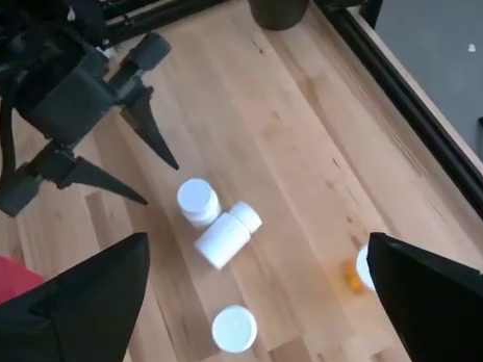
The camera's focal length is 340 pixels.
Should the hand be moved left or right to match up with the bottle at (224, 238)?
The bottle at (224, 238)? left.
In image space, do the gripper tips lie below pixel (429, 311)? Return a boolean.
False.
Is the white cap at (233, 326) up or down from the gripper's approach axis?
It's down in the gripper's frame.
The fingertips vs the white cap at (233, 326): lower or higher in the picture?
In the picture, the fingertips appear higher than the white cap at (233, 326).
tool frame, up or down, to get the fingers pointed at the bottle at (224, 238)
The gripper should go down.
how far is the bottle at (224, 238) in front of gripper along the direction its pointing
Still 0.211 m.
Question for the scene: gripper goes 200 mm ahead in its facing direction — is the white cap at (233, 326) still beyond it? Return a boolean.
False
